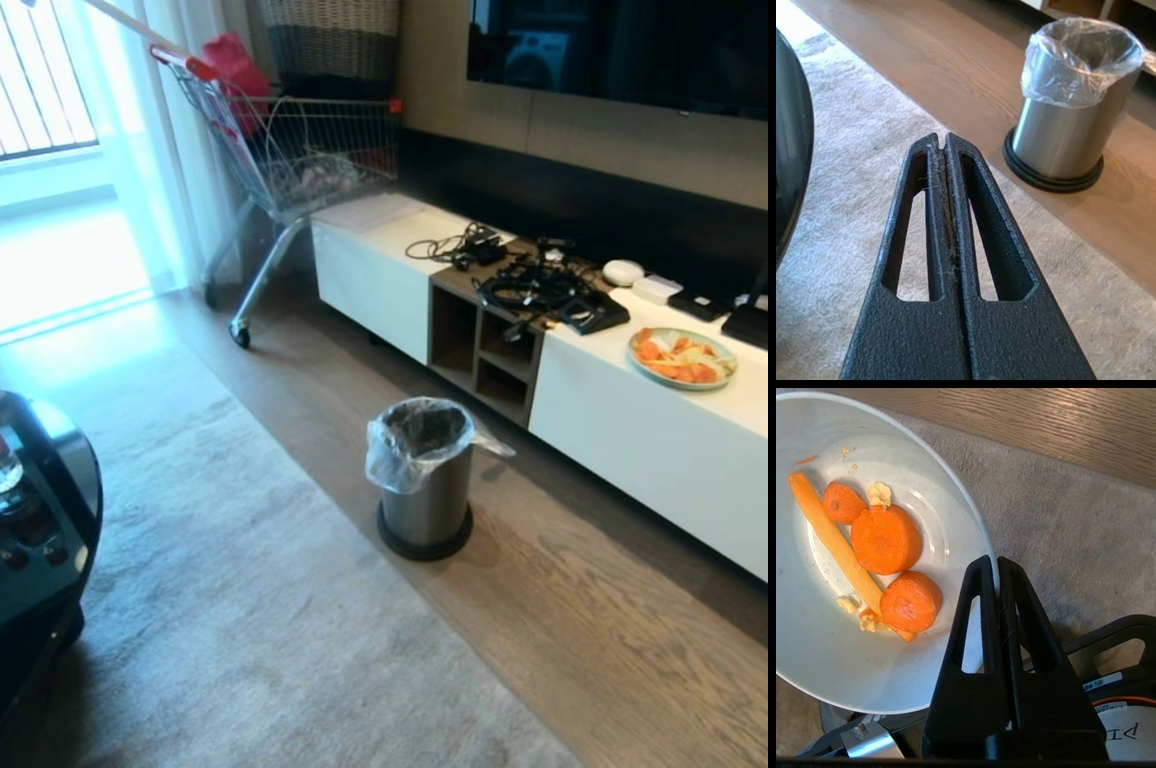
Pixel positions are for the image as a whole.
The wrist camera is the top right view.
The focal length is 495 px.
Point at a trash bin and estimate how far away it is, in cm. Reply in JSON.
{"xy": [1069, 107], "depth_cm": 88.4}
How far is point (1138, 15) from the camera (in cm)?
132.3
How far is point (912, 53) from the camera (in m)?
1.444
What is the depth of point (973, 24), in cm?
156.7
